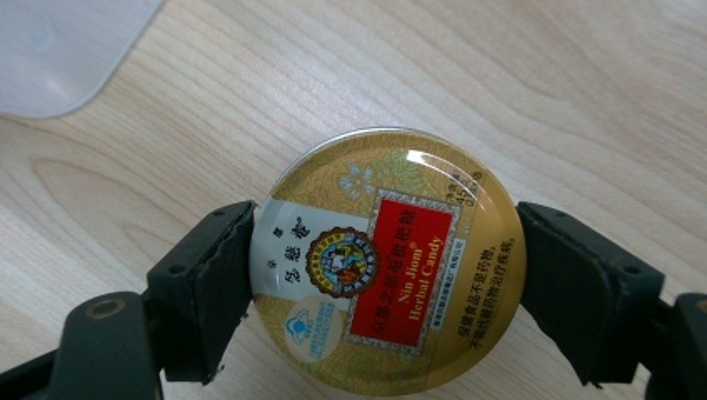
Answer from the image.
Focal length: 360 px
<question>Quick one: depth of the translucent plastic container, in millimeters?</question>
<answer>I'd say 127 millimeters.</answer>
